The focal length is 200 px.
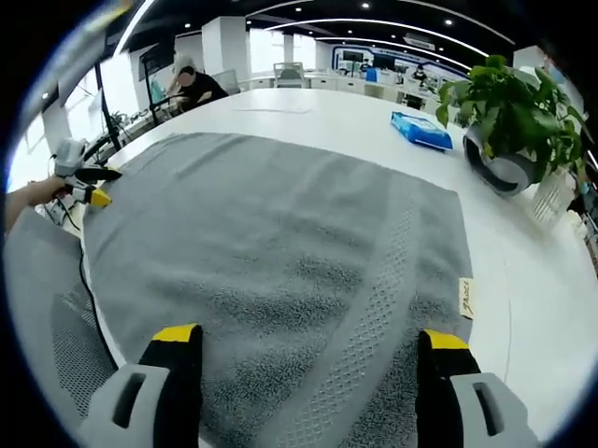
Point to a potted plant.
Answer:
(509, 126)

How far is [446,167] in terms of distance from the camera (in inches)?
10.68

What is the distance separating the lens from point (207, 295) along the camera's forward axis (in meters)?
0.125

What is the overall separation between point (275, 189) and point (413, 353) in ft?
0.645

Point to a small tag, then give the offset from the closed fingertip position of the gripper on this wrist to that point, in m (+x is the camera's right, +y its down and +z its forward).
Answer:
[463, 298], offset (0.117, -0.005, -0.009)

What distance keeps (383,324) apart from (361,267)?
0.046 m

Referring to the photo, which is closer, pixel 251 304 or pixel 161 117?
pixel 251 304

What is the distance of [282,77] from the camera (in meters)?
2.140

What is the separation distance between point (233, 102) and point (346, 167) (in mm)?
793

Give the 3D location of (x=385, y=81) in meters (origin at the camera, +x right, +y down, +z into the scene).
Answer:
(1.181, -2.380, 2.130)

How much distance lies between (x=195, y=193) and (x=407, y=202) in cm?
24.7

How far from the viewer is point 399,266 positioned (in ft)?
0.466

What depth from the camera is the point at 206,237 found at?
161mm

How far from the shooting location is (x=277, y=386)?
8.7cm

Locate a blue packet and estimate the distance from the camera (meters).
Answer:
(420, 132), 0.314 meters

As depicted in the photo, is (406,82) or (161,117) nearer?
(161,117)

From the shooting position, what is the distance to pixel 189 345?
7.6cm

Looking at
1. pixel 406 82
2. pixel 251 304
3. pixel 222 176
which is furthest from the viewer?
pixel 406 82

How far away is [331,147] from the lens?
287mm

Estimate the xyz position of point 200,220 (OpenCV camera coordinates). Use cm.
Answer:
(-10.7, -1.7, 17.6)
